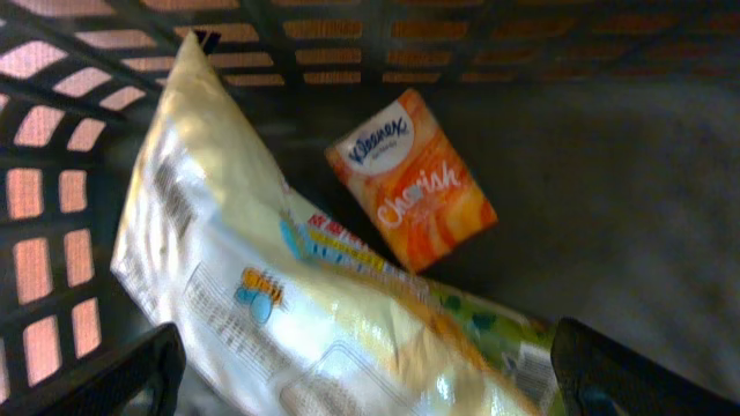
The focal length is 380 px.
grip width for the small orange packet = 2.0in.
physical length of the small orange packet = 3.0in.
